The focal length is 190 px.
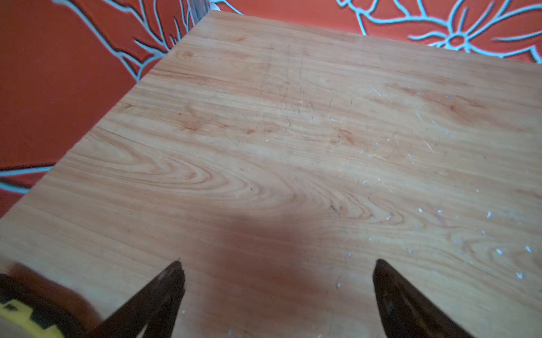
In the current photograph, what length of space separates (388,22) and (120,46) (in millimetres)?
459

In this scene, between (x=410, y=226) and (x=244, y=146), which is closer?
(x=410, y=226)

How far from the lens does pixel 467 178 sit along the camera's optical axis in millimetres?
200

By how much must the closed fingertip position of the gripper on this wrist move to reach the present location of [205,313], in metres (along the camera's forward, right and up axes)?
(0.042, -0.050, -0.050)

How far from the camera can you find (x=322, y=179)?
195mm

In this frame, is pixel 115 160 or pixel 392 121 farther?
pixel 392 121

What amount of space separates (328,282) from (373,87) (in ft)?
0.81

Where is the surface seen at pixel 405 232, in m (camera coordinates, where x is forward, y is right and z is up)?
(0.169, 0.115, -0.059)

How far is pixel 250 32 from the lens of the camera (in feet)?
1.14

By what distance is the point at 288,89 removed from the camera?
0.878 feet

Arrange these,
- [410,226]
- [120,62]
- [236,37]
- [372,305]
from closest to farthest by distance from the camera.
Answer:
[372,305], [410,226], [120,62], [236,37]

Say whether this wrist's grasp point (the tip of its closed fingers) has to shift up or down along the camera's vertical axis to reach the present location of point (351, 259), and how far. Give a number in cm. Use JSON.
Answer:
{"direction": "down", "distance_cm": 2.4}

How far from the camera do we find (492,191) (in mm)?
192

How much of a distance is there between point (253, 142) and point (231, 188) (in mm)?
57

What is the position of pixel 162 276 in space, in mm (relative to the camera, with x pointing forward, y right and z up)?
(81, -49, -46)

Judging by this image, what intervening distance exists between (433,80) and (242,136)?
300mm

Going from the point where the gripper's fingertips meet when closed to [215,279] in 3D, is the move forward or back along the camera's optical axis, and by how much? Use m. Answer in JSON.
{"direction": "forward", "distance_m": 0.053}

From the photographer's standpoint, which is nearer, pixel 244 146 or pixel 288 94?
pixel 244 146

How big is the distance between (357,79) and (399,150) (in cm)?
12.4

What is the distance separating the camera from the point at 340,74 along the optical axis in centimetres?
28.9

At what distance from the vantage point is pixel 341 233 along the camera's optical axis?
0.17 meters

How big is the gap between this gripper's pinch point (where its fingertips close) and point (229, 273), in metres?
0.07

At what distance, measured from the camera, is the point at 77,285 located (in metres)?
0.14

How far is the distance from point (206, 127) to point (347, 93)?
0.19 m

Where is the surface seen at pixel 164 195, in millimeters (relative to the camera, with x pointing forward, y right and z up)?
(182, -106, -30)

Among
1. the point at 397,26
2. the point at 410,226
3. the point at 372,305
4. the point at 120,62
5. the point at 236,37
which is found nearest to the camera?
the point at 372,305

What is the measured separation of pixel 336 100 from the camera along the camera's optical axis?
0.26 m
